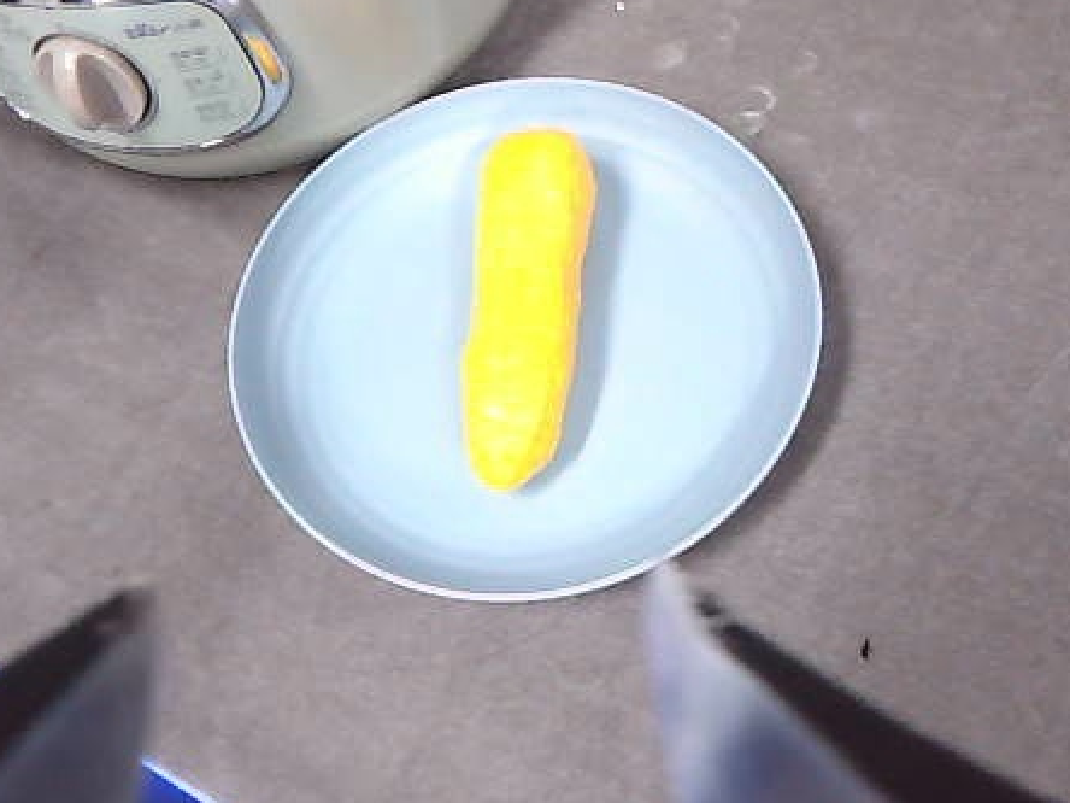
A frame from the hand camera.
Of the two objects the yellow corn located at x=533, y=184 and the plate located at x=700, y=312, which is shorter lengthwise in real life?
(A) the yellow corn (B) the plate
A
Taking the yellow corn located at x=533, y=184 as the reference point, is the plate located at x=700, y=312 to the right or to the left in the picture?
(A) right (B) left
A
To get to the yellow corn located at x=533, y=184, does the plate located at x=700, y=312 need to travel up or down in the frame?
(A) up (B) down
A
